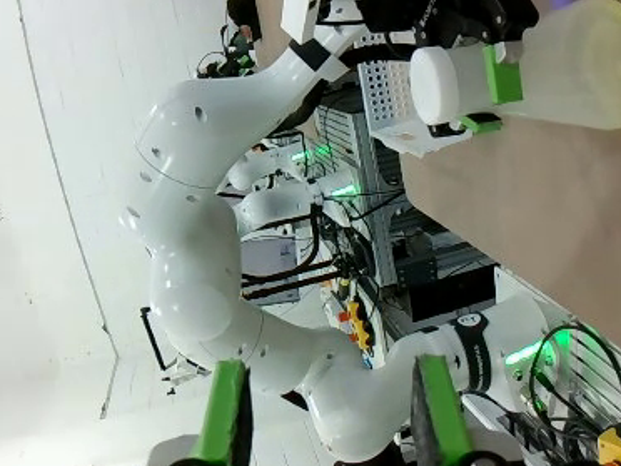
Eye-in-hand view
Input: Please report the distance between the lens and the spot at (62, 381). (in m)
Output: Estimated at 4.39 m.
Input: Say whether the spot at (70, 253) sits closer to the lens than the spot at (209, 211) does. Return a boolean.
Output: false
Input: Checking: how far is the spot at (131, 114) from my camera right now, in m?
Output: Its depth is about 3.98 m.
Input: Give me the depth of the spot at (75, 304). (in m)
Output: Its depth is about 4.30 m.
Input: Which sits further from the lens, the spot at (307, 229) or the spot at (144, 49)?
Output: Looks like the spot at (144, 49).
